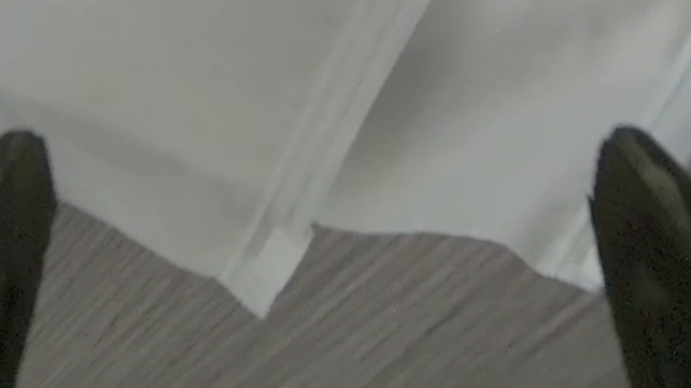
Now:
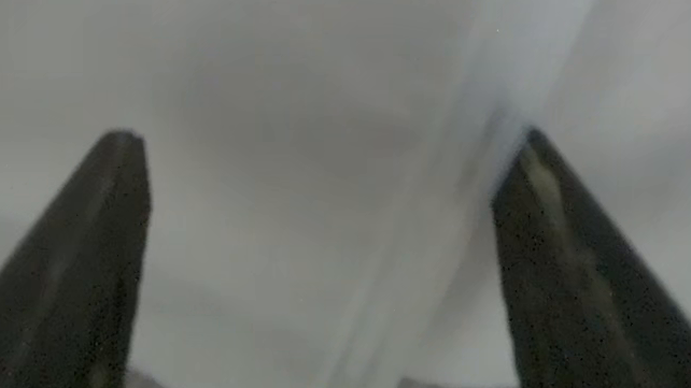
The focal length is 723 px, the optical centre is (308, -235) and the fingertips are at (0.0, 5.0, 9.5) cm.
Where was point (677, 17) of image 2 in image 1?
out of view
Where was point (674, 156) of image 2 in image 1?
[529, 42]
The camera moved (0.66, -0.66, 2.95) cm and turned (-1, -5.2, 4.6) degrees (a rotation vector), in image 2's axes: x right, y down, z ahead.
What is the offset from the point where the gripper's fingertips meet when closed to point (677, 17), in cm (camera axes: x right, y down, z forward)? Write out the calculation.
Match in image 1: out of view, so can't triangulate
Depth ≈ 8.1 cm
Right of the camera = (x − centre x) × depth / focal length = (677 − 308) × 8.1 / 723 = 4.1 cm
Down from the camera = (y − centre y) × depth / focal length = (17 − (-235)) × 8.1 / 723 = 2.8 cm
From the fingertips = (right, down, depth) − fingertips = (4.1, 2.8, 8.1) − (0.0, 5.0, 9.5) = (4.1, -2.2, -1.4) cm
Between the fingers? no
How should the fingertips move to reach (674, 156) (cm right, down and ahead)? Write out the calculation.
Match in image 1: (529, 42)
Lens distortion: small
Without the rotation = (529, 42) rotated by (1, 5.2, -4.6) degrees = (623, 15)
Disparity in y = 15 − 156 = -141 px
Pixels from centre = 15 − (-235) = 250 px
Depth = (focal length × move down − pixels from centre × move ahead) / disparity = (723 × (-0.66) − 250 × 2.95) / (-141) = (-477.18 − 737.5) / (-141) = -1214.68 / (-141) = 8.6 cm
Right of the camera ≈ 4.4 cm
Down from the camera ≈ 4.4 cm
From the fingertips = (right, down, depth) − fingertips = (4.4, 4.4, 8.6) − (0.0, 5.0, 9.5) = (4.4, -0.6, -0.9) cm
Between the fingers? maybe
